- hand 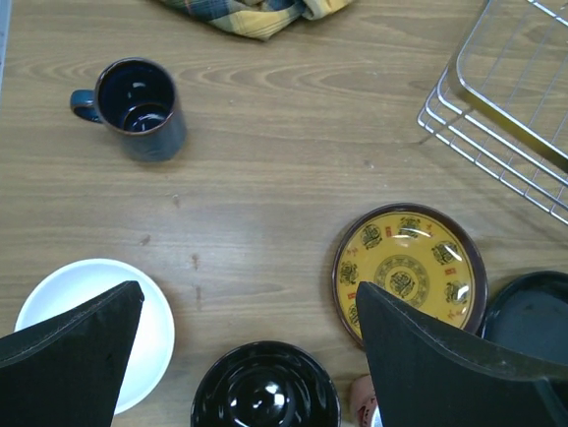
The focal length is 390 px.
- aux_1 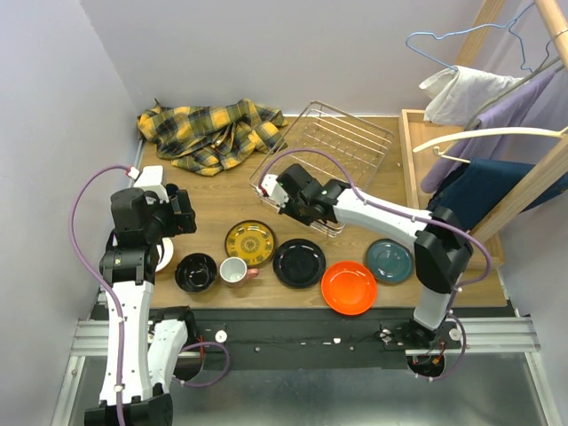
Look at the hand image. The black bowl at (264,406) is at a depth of 33 cm.
